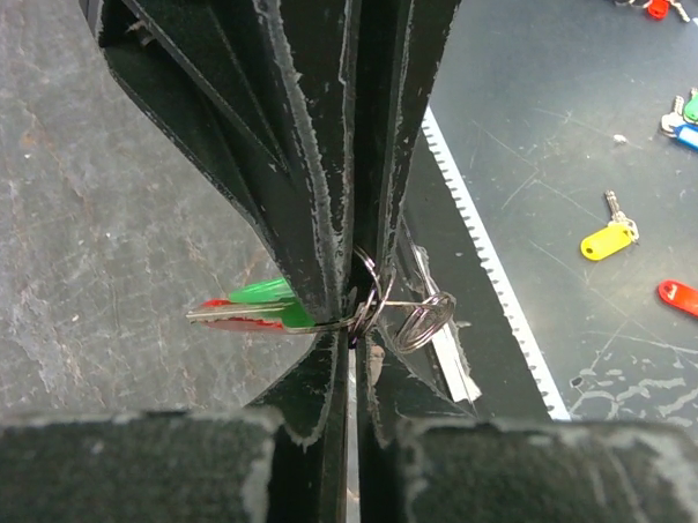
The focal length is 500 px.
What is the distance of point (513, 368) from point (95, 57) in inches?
21.12

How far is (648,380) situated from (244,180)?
0.385 meters

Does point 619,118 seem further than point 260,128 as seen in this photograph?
Yes

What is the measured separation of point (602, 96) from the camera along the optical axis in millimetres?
508

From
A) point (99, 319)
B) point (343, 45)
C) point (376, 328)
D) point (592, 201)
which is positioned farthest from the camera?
point (592, 201)

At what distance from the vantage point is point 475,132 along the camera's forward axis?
19.33 inches

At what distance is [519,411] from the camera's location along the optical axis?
371 millimetres

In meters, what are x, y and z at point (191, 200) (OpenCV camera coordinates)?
(-0.146, -0.057, 0.464)

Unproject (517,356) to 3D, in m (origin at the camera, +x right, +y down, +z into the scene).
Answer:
(0.132, 0.074, 0.390)

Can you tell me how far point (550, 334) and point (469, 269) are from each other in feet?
0.272

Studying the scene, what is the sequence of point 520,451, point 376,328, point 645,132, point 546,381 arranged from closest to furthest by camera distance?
point 520,451, point 376,328, point 546,381, point 645,132

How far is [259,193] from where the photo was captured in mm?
109

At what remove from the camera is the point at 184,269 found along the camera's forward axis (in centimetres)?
43.2

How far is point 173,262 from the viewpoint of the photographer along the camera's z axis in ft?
1.429

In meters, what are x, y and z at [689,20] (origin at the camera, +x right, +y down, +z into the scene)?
(0.390, -0.277, 0.557)

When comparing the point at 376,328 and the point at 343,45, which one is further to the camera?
the point at 376,328

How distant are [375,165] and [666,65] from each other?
1.881 feet

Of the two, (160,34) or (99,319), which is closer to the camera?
(160,34)

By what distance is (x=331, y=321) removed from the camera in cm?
12.1

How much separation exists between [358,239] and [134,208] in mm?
398

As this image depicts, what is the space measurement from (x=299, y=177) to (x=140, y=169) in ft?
1.439

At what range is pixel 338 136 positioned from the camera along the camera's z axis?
3.42 inches

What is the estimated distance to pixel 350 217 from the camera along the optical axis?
10.4 centimetres
